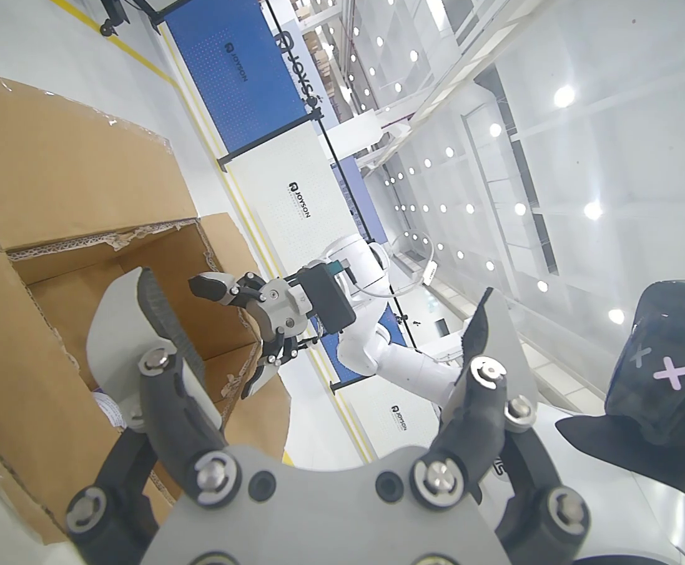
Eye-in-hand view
How much farther from the camera is point (x=541, y=28) than point (x=165, y=35) (m)? 1.08 meters.
Does this frame include the high white ceiling? Yep.
Taking 4.6 meters as the threshold, is point (x=380, y=87) beyond it from the camera? Yep.
